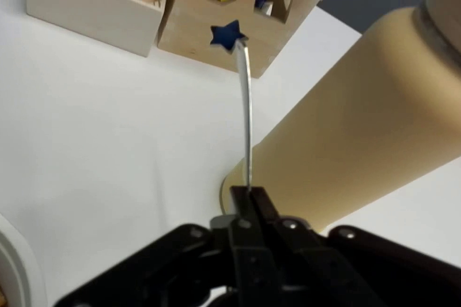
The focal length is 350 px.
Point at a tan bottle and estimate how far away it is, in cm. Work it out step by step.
Pixel: (340, 127)
Edges: (346, 53), (413, 179)
Size in the image = √((413 − 346)² + (179 − 53)²) = 143 px
Physical size ≈ 8.7 cm
Depth = focal length × physical size / size in the image = 350 × 8.7 / 143 = 21.3 cm
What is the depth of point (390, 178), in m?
0.213
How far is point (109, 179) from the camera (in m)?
0.301
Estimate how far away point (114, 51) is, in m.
0.374
